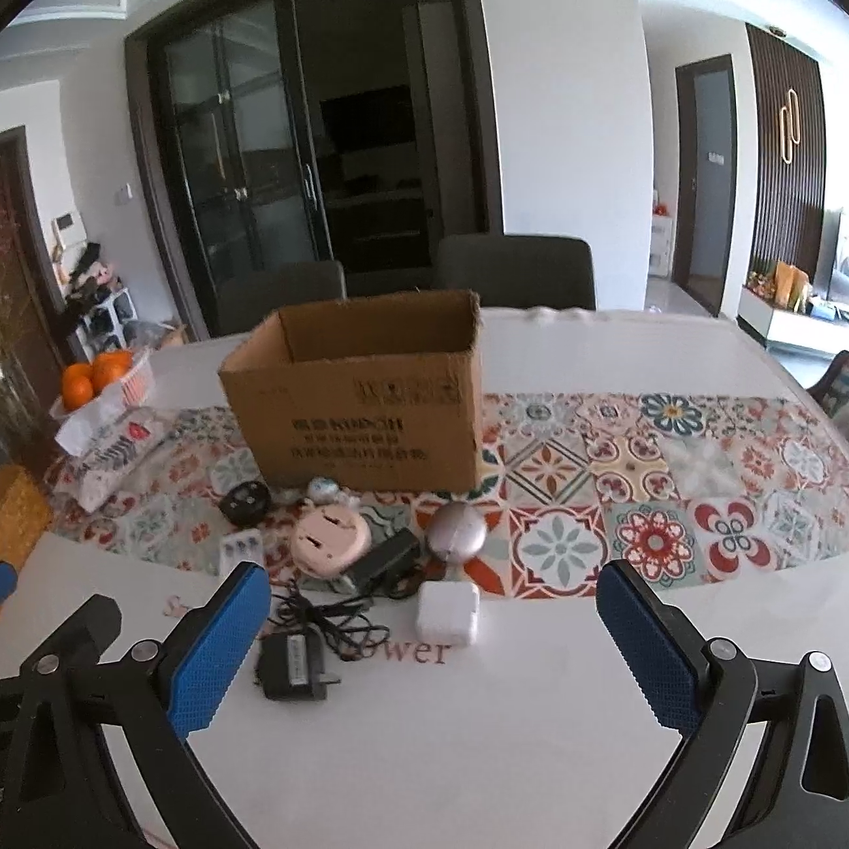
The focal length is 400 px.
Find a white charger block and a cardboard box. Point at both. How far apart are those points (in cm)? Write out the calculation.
White charger block: at (449, 605), depth ≈ 27.4 cm
Cardboard box: at (362, 393), depth ≈ 31.1 cm
Gap in the image plane ≈ 17.0 cm
Depth gap = 31.1 - 27.4 = 3.7 cm
Distance = √(gap in the image plane² + depth gap²) = √(17.0² + 3.7²) = 17.4 cm
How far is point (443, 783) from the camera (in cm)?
19.7
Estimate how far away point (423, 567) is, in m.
0.331
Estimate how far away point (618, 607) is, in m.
0.094
